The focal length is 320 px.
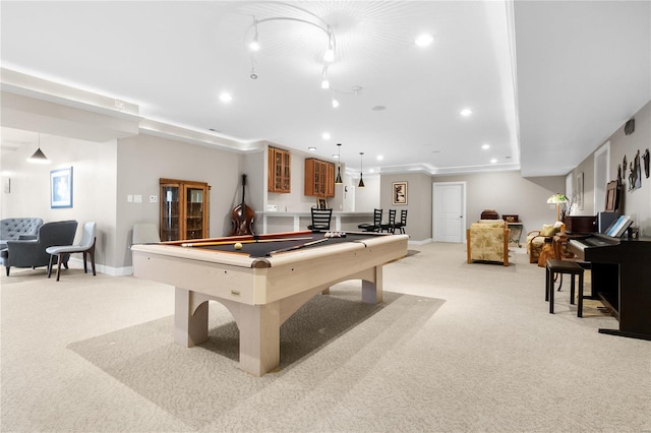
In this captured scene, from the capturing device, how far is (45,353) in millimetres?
2291

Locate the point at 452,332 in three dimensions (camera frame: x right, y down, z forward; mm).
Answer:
(1058, 973, 2707)

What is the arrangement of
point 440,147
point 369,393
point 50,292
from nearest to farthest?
point 369,393 → point 50,292 → point 440,147

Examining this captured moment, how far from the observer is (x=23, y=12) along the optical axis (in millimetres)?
2521

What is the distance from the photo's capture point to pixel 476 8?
2.39 m

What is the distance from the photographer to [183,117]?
5.23 metres

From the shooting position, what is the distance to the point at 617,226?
357 cm

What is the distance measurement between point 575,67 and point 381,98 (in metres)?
2.14

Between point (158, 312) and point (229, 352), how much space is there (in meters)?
1.32

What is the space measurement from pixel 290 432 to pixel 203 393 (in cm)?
60

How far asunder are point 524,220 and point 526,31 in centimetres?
935

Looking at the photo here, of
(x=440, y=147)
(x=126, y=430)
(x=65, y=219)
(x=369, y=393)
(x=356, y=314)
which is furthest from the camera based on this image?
(x=440, y=147)

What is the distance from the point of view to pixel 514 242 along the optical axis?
9617 millimetres

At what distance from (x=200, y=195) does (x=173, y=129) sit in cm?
126

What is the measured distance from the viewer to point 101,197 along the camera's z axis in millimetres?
5328

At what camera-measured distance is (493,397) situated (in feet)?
5.75

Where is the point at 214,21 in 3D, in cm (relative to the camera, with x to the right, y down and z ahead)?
(-91, -158, 263)

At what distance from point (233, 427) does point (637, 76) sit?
162 inches

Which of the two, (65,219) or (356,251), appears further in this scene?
(65,219)

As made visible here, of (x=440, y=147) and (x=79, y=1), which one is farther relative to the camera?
(x=440, y=147)

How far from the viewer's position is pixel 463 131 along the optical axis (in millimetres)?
6000

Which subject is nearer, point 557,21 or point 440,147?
point 557,21

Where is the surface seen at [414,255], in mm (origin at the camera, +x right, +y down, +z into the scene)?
(2036, 896, 7410)
